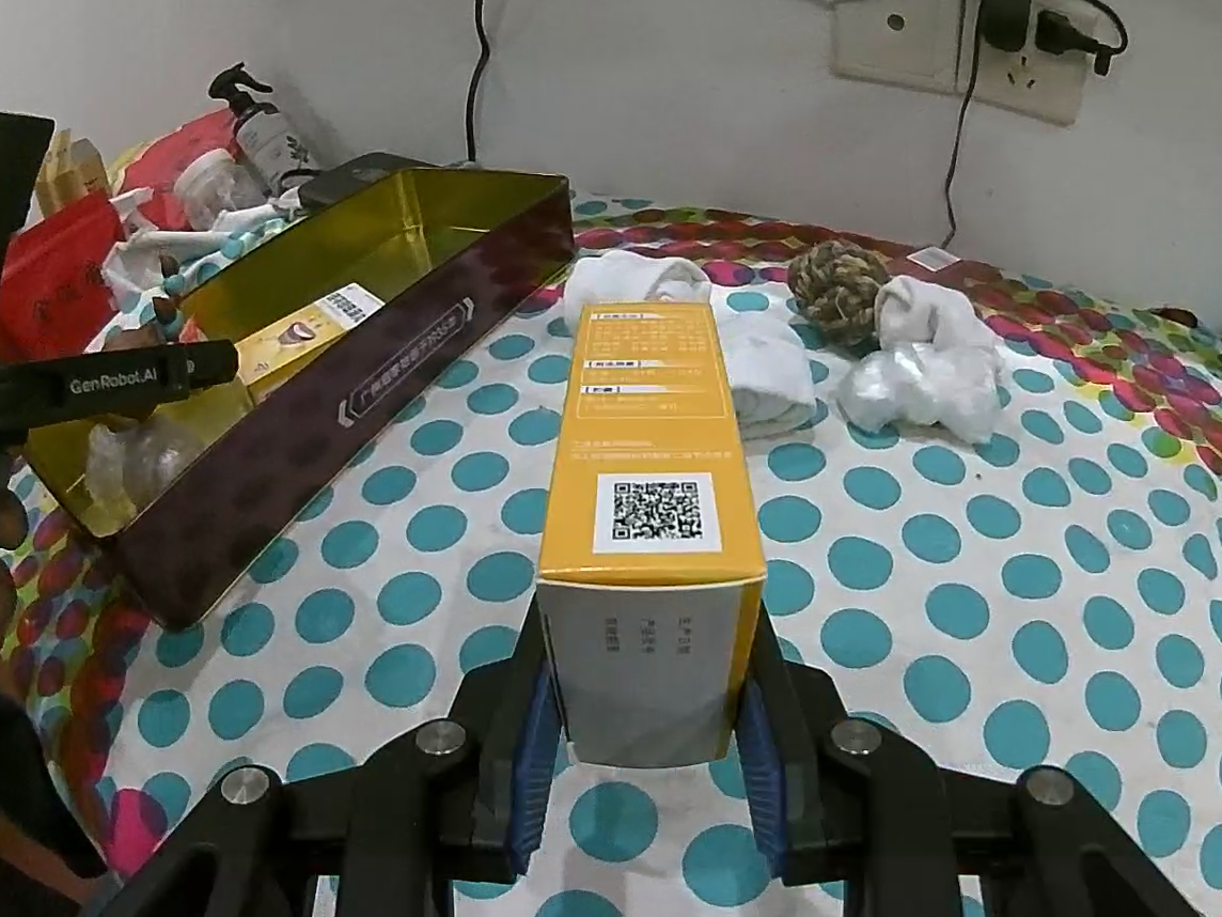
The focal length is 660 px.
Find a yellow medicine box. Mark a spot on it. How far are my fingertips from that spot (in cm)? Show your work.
Where the fingertips would meet: at (651, 625), depth ≈ 12.9 cm
Yellow medicine box: at (651, 575), depth ≈ 8.3 cm
Forward = object depth − fingertip depth = 8.3 − 12.9 = -4.6 cm
Right of the fingertips ≈ 0.0 cm
Down from the fingertips ≈ -2.0 cm
Total distance = √(forward² + right² + down²) = √((-4.6)² + 0.0² + (-2.0)²) = 5.0 cm
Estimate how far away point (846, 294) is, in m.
0.308
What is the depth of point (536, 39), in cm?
44.5
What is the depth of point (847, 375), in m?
0.289
